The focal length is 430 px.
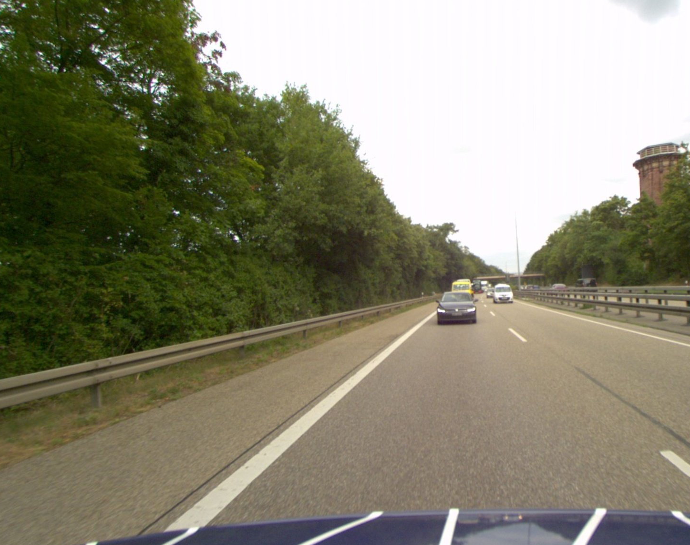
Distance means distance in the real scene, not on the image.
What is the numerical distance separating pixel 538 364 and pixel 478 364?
49.2 inches

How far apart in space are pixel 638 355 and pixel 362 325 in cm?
1347

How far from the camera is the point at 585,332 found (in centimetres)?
1242

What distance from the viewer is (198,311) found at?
14.3 m

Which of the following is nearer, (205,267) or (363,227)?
(205,267)

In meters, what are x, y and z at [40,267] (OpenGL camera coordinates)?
(-5.68, 0.04, -10.30)

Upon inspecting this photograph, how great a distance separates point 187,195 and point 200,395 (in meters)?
10.4

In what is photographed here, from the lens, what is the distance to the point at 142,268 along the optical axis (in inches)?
498

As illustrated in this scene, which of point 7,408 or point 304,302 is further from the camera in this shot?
point 304,302

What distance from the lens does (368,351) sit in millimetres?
12188

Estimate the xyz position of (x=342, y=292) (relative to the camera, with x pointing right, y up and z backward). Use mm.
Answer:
(142, -1287, -28369)

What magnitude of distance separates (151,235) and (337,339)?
624 centimetres

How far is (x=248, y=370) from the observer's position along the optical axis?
10.1m

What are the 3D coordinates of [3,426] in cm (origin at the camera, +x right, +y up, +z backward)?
(-396, -189, -642)

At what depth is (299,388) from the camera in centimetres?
803

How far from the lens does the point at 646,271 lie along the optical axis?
58556 millimetres

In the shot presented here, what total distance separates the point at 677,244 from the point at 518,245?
29.4 metres

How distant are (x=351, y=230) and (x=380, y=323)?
6.96m

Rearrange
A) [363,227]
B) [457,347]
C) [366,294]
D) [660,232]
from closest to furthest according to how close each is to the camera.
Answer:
[457,347] < [363,227] < [366,294] < [660,232]

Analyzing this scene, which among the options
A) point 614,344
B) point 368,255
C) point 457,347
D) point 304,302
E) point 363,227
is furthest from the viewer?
point 368,255

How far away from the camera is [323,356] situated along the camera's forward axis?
38.6 feet

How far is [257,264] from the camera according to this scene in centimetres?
1835

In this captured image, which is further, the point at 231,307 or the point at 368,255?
the point at 368,255
